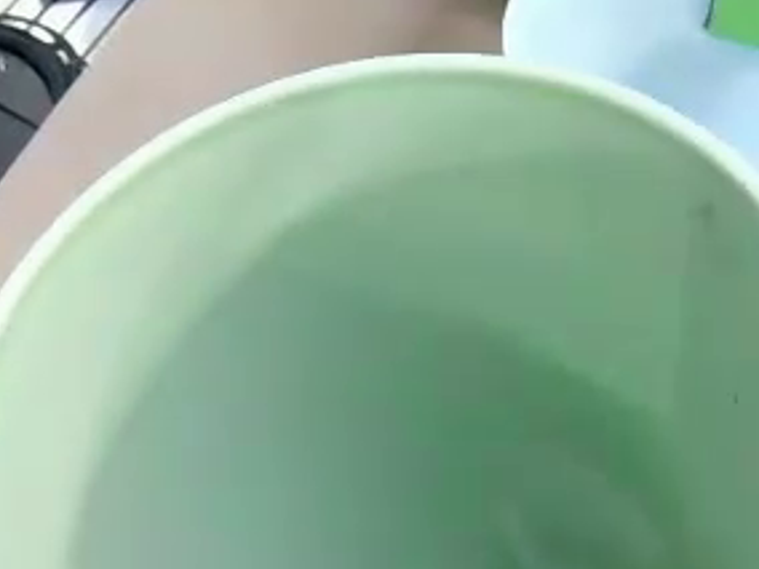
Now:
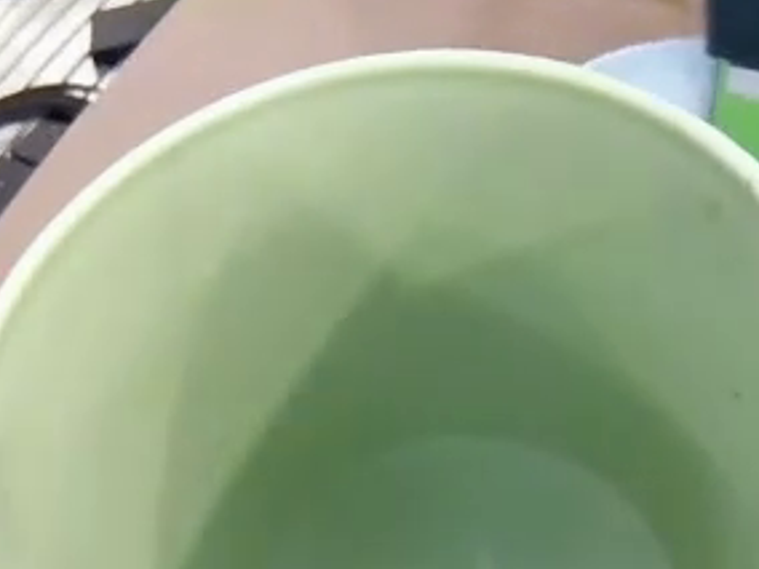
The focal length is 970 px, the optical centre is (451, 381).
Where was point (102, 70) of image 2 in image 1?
[48, 2]
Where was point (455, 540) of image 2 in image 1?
out of view
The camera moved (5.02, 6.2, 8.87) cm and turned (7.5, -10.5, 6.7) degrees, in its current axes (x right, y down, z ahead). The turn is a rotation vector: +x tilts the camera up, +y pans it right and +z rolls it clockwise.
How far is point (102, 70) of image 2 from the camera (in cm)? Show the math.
In image 1: (48, 2)
Lens distortion: too large to triangulate
Depth ≈ 69.2 cm
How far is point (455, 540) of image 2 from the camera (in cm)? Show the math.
In image 1: out of view, so can't triangulate
Depth ≈ 16.8 cm
